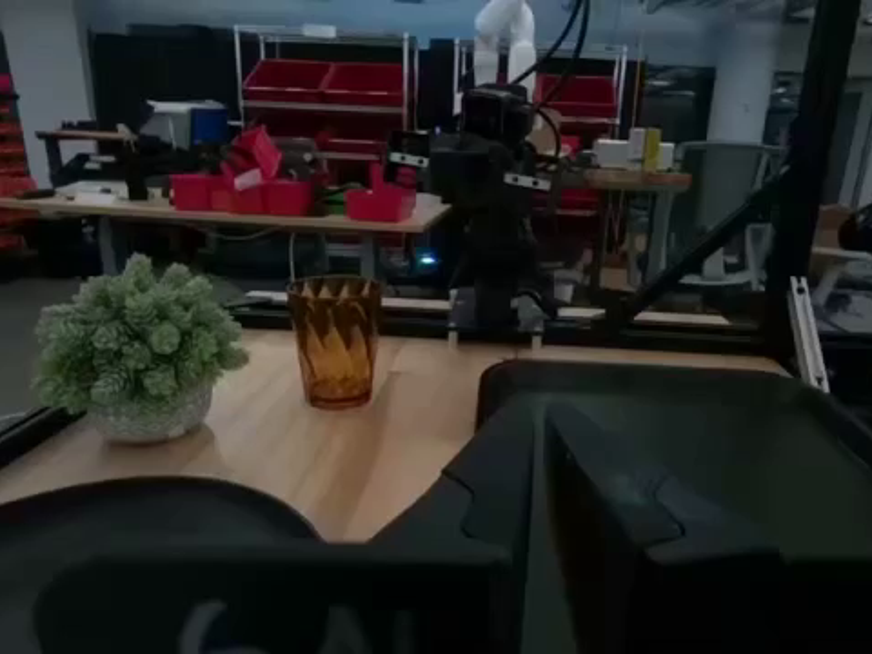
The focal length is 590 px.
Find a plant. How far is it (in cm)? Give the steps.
Pixel: (138, 342)
Opposite edges: (91, 278), (167, 409)
Apparent size = sqrt((167 - 91)**2 + (409 - 278)**2) = 151 px
Real size ~ 11.2 cm
Depth = focal length * real size / apparent size = 590 * 11.2 / 151 = 43.8 cm
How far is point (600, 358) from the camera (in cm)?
71.9
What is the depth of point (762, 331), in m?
0.75
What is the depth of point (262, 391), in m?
0.58
